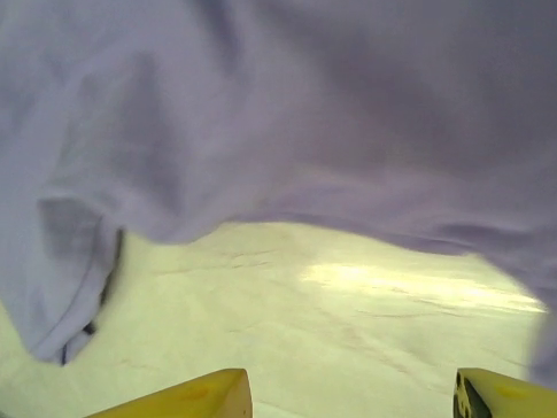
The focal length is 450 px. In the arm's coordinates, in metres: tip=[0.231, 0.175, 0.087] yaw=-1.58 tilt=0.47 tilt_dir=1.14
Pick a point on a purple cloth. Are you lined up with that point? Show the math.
Purple cloth: at (441, 106)
Going straight down, the gripper lands at: (443, 265)
Gap right in the image ~ -0.003 m
Gap up in the image ~ 0.055 m
Image right, in the arm's axes = (cos(yaw), sin(yaw)) = (cos(-1.58), sin(-1.58)) = (-0.009, -1.000)
Image up, in the arm's axes = (-sin(yaw), cos(yaw)) = (1.000, -0.009)
Move = gap right * image right + gap up * image up = -0.003 * (-0.009, -1.000) + 0.055 * (1.000, -0.009) = (0.055, 0.003) m
Goal = tip + move = (0.231, 0.175) + (0.055, 0.003) = (0.286, 0.178) m
Distance to move = sqrt(0.055**2 + 0.003**2) = 0.055 m
Lined up (within 0.02 m)? 0.055 >= 0.02, so no
